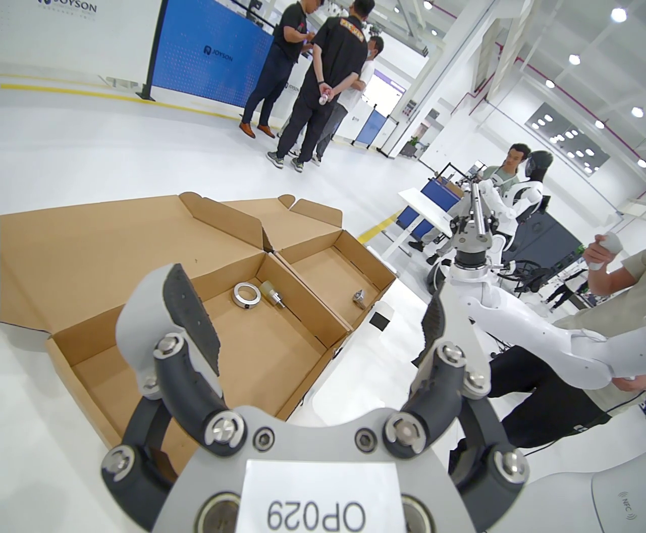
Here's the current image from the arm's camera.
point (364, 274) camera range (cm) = 71.5
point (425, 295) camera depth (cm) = 248.3
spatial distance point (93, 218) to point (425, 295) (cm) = 261.7
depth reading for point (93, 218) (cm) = 37.2
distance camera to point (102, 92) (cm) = 190.7
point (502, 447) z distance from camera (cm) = 6.3
